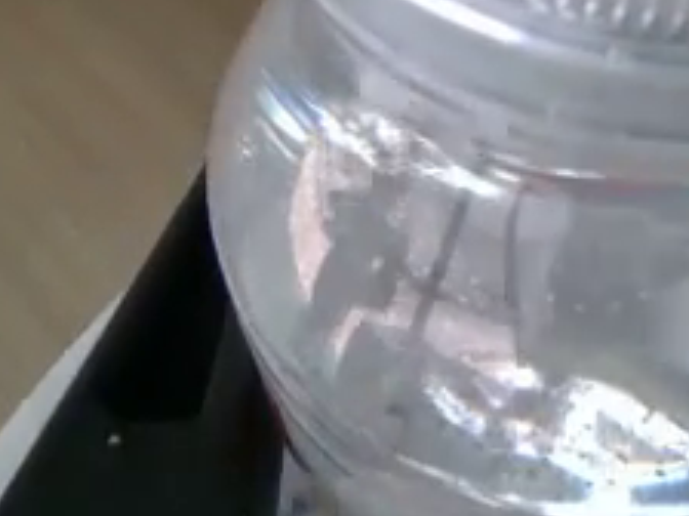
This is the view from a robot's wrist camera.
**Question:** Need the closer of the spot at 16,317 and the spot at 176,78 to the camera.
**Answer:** The spot at 16,317

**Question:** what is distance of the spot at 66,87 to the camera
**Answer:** 49.2 centimeters

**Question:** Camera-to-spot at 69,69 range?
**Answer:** 49.9 centimeters

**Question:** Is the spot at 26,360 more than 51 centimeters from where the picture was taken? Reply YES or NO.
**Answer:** NO

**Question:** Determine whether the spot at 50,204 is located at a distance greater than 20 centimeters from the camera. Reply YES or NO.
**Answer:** YES

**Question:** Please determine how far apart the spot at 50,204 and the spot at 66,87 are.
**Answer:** 7.5 centimeters

